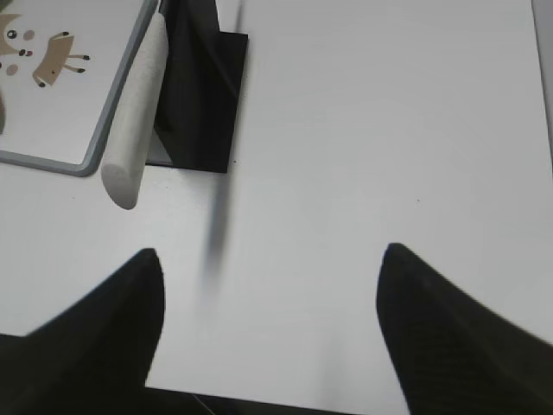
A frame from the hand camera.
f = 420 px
The cutting board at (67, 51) is positioned to the gripper's left.
The fingertips would draw even with the cutting board after a forward move of 35.3 centimetres.
To point right at the cutting board, the image-frame shift for the gripper is up.
